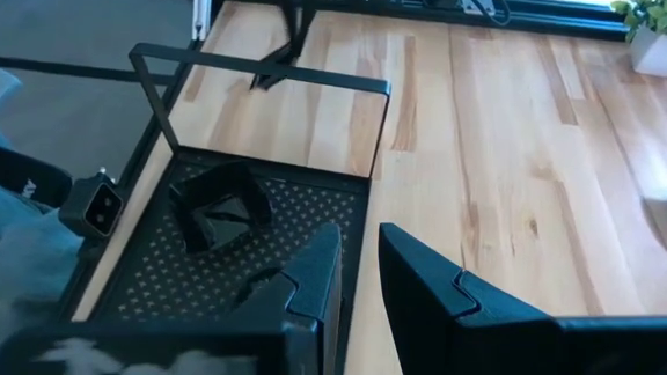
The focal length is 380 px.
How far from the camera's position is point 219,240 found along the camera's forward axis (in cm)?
38.2

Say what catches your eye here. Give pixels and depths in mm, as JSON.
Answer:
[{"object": "angular plate", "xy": [224, 205], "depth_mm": 405}]

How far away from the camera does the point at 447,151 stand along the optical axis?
0.469 meters

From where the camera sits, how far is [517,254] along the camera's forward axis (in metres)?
0.397

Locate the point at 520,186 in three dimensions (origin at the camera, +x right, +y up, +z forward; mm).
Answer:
(221, 1, 444)

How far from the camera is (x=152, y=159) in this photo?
44.1 centimetres

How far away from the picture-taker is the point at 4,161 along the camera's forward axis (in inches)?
28.44

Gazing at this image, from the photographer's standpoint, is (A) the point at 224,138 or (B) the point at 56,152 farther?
(B) the point at 56,152

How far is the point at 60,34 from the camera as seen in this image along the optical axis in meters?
1.854

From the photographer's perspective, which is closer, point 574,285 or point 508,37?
point 574,285

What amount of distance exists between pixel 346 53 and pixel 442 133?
0.646ft

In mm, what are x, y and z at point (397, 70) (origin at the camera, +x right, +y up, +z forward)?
(95, 173, 551)

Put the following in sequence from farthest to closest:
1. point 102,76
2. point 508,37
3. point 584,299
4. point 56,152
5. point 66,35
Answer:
point 66,35 > point 102,76 > point 56,152 > point 508,37 > point 584,299

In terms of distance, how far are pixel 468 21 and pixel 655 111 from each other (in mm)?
301

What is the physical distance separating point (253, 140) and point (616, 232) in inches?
16.97

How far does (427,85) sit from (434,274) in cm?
50.1

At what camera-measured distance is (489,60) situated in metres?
0.572

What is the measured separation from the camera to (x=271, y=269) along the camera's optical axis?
1.216ft
